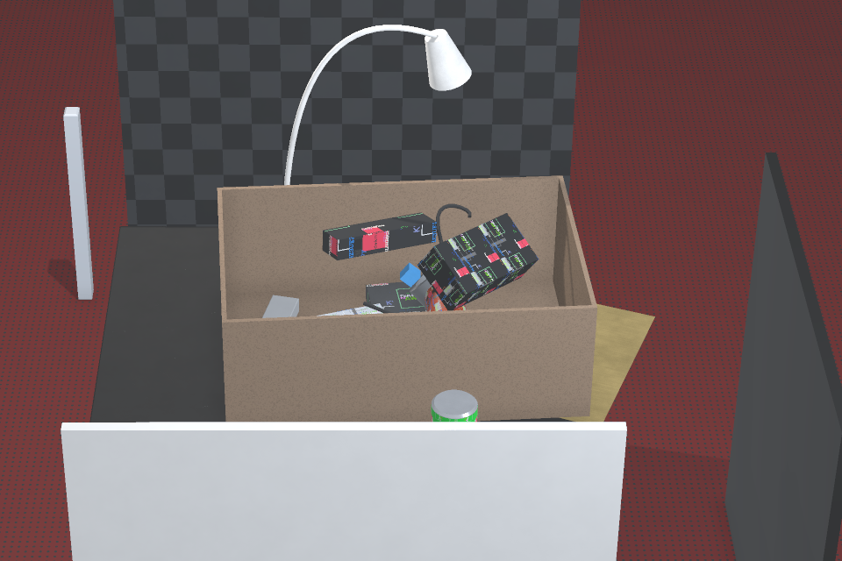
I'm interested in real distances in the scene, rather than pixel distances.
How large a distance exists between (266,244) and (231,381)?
1.307 feet

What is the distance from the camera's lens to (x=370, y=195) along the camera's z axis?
405.9 centimetres

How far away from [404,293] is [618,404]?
1.045 metres

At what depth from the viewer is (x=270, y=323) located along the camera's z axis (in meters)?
3.714

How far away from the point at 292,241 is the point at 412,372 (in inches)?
16.94

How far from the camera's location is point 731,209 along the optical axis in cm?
566.0

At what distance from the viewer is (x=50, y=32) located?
6.332 m

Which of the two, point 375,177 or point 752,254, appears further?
point 752,254

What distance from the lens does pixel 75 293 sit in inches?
209.65

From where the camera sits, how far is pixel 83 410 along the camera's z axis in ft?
16.300

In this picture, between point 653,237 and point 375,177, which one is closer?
point 375,177

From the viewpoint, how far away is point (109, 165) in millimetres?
5780

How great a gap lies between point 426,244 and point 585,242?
1.453 meters

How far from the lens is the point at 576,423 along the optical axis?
11.769 feet

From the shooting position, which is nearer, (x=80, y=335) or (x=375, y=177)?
(x=375, y=177)

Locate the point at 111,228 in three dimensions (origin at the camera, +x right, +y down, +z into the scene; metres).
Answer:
(-0.732, -0.124, 5.548)

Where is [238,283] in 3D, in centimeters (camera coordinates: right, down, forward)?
(-32.3, 0.5, 413.9)
